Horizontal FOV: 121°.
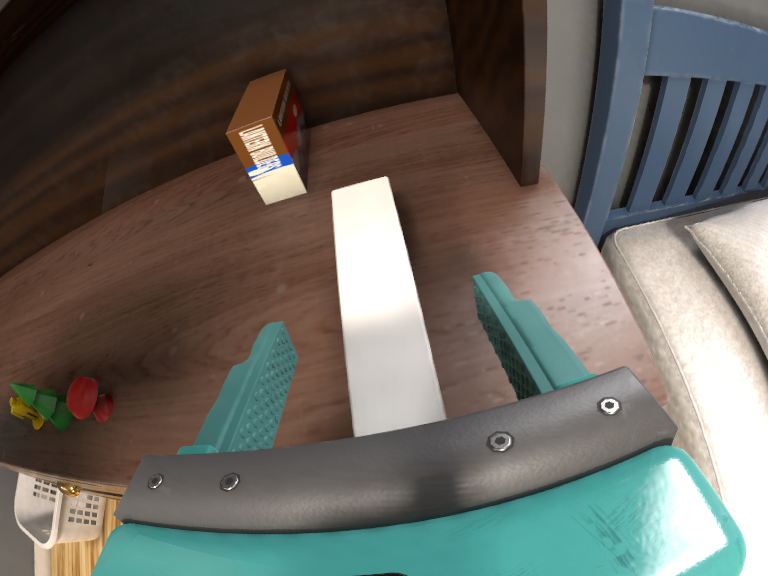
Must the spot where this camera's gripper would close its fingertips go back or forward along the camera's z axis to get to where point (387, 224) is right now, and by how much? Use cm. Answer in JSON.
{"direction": "forward", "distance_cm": 3.2}

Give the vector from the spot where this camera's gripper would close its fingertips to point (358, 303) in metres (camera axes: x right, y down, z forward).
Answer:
(-0.010, -0.006, 0.008)

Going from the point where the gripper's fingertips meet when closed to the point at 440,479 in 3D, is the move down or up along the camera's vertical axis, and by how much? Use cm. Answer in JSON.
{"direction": "down", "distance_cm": 1.7}

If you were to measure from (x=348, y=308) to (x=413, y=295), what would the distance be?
0.029 metres

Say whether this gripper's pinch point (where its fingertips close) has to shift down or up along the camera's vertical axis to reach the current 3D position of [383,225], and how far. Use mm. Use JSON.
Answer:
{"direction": "up", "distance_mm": 45}

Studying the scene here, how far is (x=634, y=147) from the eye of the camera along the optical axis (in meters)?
0.557

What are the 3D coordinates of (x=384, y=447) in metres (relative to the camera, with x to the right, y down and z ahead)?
(0.000, 0.028, 0.060)

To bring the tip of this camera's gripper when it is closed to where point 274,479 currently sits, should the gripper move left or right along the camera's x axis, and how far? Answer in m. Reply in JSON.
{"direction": "left", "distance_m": 0.018}

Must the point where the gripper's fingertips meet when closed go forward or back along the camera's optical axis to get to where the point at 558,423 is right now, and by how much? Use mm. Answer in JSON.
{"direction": "back", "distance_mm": 98}

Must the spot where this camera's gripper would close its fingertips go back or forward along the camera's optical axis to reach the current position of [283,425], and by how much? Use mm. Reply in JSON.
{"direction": "forward", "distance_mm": 85}

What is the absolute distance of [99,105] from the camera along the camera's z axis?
0.354 metres

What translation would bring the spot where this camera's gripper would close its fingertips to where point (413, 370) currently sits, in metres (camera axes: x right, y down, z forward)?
(0.013, 0.019, -0.015)

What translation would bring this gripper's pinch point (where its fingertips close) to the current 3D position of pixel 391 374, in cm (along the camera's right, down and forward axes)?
(0.4, 2.0, -1.4)

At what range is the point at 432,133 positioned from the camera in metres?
0.398

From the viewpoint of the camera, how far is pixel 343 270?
17.3 centimetres

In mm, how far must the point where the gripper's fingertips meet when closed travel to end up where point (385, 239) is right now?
46

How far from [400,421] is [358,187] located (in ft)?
0.444

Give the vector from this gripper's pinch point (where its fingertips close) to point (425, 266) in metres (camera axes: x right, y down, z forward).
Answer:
(0.035, -0.030, 0.138)

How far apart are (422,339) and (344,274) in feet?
0.169

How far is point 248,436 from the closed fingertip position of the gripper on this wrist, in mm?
74
